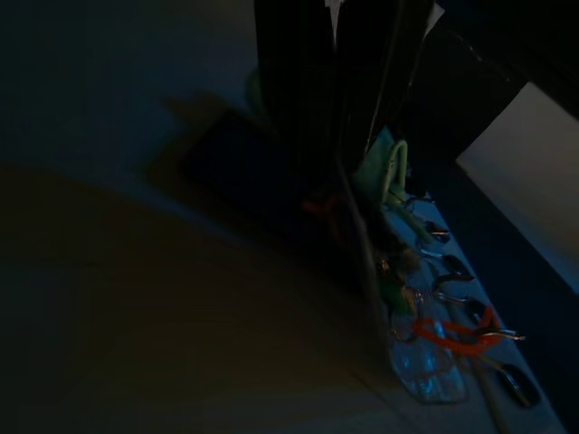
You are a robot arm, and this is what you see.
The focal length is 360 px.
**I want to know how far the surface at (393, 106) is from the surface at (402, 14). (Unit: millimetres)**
18

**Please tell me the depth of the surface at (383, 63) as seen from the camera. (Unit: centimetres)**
6.6

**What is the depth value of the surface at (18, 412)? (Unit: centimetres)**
7.8

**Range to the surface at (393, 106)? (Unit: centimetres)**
7.4

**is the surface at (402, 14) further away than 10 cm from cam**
No.

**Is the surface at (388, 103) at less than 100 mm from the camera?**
Yes.

